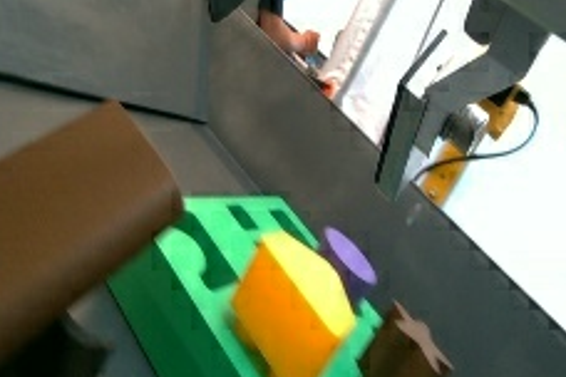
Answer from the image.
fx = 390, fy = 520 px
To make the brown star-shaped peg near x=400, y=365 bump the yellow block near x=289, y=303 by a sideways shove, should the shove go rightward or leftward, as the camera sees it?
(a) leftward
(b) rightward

a

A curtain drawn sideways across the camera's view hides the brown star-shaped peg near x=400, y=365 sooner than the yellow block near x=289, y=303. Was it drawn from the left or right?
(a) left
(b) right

b

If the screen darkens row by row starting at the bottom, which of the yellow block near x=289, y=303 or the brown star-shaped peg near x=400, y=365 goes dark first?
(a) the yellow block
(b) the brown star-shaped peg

b

